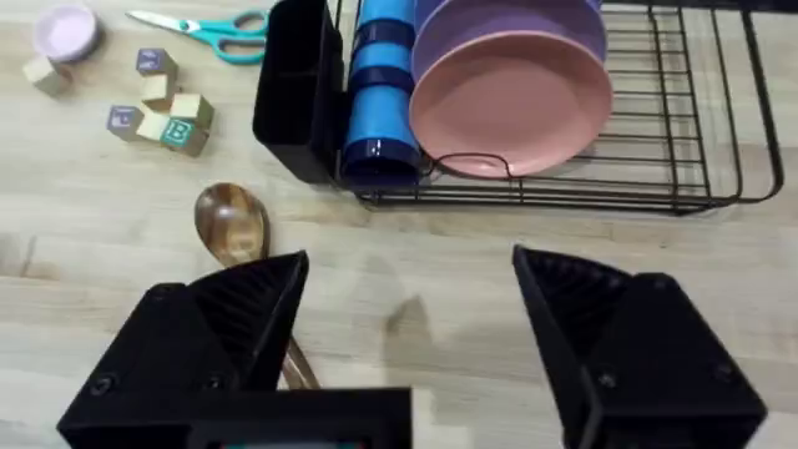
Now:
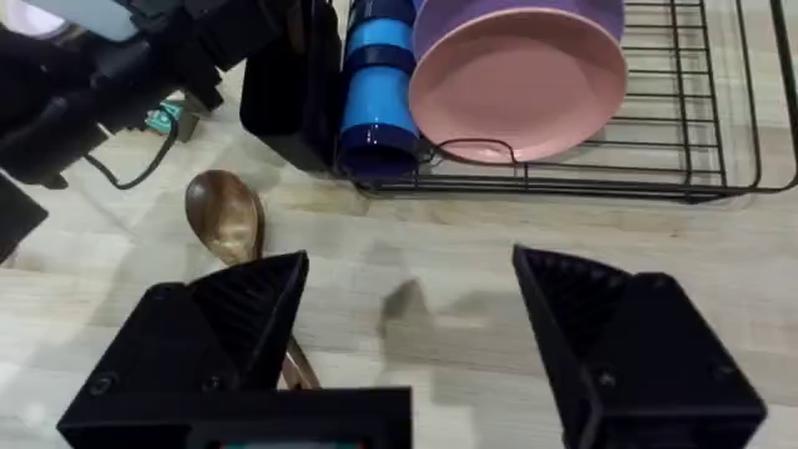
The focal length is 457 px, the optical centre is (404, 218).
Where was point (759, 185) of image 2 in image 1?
[741, 195]
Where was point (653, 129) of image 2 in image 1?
[641, 145]
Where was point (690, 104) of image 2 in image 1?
[674, 123]
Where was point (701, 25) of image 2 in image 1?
[683, 51]
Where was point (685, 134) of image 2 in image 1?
[671, 150]
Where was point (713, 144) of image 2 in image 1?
[698, 159]
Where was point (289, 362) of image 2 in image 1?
[291, 366]
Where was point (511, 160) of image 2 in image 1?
[507, 174]
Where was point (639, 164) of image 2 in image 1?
[628, 178]
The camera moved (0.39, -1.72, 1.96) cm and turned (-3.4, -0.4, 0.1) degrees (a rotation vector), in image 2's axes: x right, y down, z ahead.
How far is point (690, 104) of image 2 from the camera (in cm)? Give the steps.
Same point in image 1: (674, 123)
Lens distortion: small
With the camera's turn undone = (674, 123) rotated by (3.4, 0.4, -0.1) degrees = (682, 93)
Parallax in y = 93 - 104 = -11 px
Pixels from centre = 93 - 218 = -125 px
Depth = (focal length * move down - pixels from centre * move ahead) / parallax = (457 * (-1.72) - (-125) * 1.96) / (-11) = (-786.04 - (-245)) / (-11) = -541.04 / (-11) = 49.2 cm
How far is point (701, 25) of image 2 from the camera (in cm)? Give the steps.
Same point in image 1: (683, 51)
Lens distortion: small
With the camera's turn undone = (683, 51) rotated by (3.4, 0.4, -0.1) degrees = (694, 18)
Parallax in x = 694 - 701 = -7 px, too small to triangulate
Depth: about 50.9 cm
